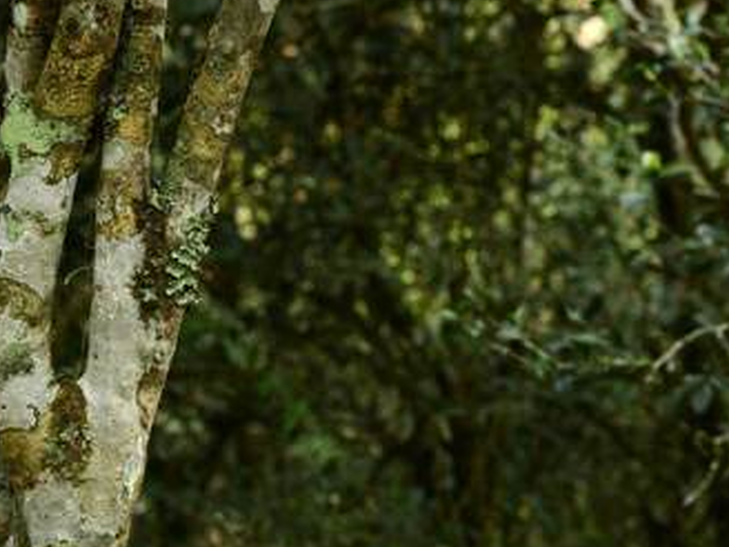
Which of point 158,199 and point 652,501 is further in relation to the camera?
point 652,501

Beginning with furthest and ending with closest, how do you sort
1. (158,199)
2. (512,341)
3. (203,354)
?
(203,354)
(512,341)
(158,199)

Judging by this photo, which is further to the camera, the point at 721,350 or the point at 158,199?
the point at 721,350

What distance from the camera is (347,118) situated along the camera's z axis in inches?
376

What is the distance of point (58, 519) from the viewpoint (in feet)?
12.7

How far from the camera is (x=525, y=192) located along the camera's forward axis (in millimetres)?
9641

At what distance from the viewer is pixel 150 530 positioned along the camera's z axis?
371 inches

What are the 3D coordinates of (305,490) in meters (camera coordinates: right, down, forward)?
(-0.32, 1.18, 9.46)

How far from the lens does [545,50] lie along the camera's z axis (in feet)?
31.5

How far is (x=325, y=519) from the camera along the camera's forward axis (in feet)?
30.6

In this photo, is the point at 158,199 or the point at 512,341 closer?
the point at 158,199

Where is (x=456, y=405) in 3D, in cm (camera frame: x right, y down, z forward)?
(49, 71, 934)

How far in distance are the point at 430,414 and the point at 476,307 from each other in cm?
248

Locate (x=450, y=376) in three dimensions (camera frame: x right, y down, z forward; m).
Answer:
(0.47, 0.57, 9.69)

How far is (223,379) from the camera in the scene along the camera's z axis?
9.49 meters

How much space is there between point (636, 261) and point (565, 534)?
2.10 metres

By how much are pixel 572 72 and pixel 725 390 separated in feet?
9.87

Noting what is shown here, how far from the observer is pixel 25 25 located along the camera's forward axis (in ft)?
13.5

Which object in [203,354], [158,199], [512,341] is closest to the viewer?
[158,199]

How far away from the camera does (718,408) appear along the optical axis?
9.17 meters

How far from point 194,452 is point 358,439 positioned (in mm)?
940

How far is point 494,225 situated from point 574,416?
1.16 m

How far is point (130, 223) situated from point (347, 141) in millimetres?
5450
